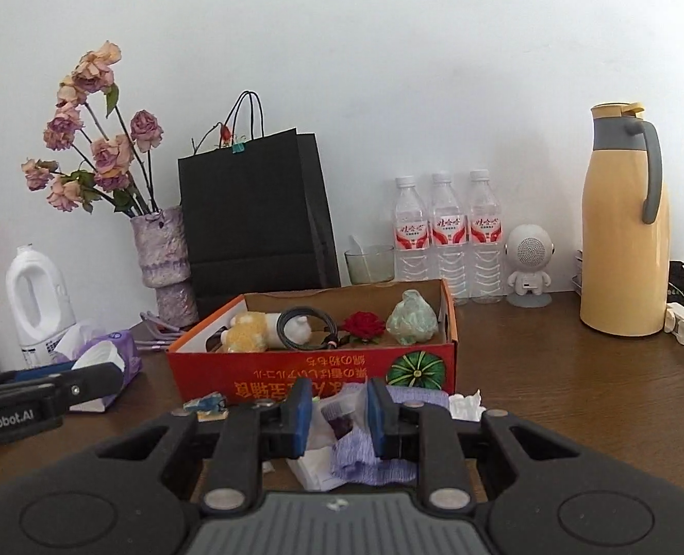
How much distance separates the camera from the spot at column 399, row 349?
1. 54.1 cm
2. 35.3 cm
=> 2
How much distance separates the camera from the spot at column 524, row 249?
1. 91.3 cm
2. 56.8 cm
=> 2
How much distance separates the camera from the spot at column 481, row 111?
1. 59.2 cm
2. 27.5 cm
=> 1
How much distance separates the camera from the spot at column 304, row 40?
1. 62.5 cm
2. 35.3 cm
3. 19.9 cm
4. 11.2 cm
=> 1
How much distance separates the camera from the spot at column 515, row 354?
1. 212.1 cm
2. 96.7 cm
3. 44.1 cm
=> 3
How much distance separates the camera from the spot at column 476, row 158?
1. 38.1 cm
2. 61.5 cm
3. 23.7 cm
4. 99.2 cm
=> 2
